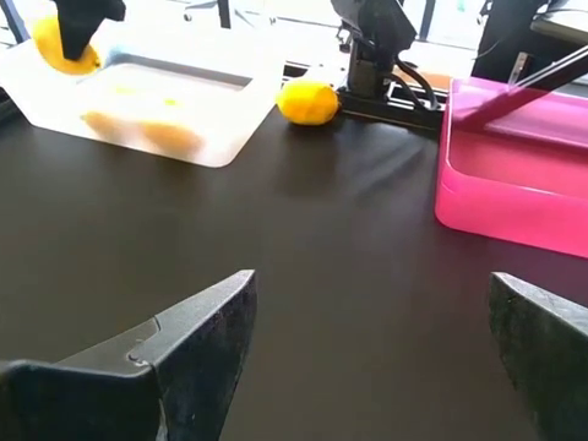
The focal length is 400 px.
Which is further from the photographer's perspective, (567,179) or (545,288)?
(567,179)

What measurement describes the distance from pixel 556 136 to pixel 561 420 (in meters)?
0.471

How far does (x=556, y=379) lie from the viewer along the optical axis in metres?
0.073

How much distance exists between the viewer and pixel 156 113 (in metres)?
0.388

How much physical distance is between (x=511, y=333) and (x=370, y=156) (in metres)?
0.361

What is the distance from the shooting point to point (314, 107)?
44.7 cm

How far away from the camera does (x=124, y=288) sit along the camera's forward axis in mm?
307

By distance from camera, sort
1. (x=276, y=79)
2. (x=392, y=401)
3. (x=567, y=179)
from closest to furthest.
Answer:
(x=392, y=401)
(x=567, y=179)
(x=276, y=79)

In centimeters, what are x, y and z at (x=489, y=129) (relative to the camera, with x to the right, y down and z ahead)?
(23.5, -11.0, 45.5)

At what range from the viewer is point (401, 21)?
429 millimetres

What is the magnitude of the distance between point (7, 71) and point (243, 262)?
1.030 ft

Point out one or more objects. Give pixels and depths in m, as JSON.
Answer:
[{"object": "pink basket", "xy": [577, 184], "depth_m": 0.401}]

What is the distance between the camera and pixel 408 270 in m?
0.320

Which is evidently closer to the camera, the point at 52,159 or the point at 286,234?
the point at 286,234

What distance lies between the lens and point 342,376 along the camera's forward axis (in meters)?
0.256

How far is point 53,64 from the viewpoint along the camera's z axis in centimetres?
39.5

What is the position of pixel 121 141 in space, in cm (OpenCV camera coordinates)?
(-17.5, -8.1, 42.7)
